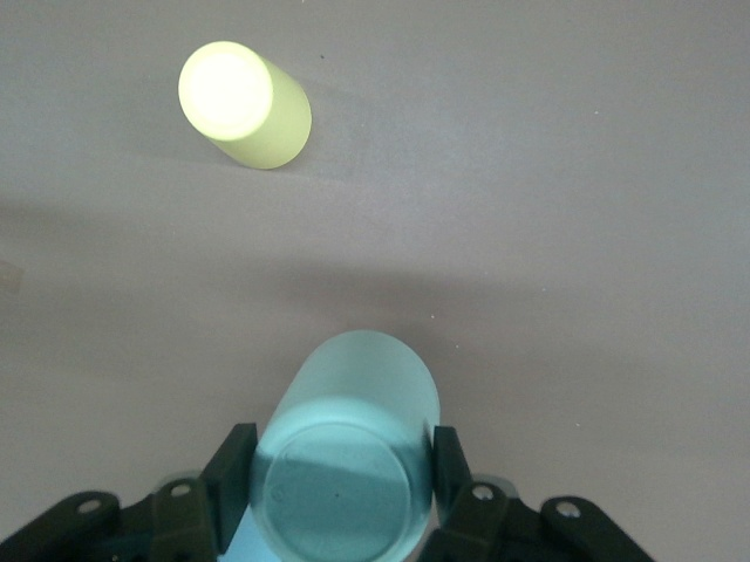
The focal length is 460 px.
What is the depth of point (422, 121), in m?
0.341
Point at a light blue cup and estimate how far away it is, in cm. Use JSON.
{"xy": [342, 479], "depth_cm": 13.1}
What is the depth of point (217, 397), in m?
0.381
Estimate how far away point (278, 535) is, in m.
0.132
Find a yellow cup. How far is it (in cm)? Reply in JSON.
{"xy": [238, 98], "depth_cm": 26.2}
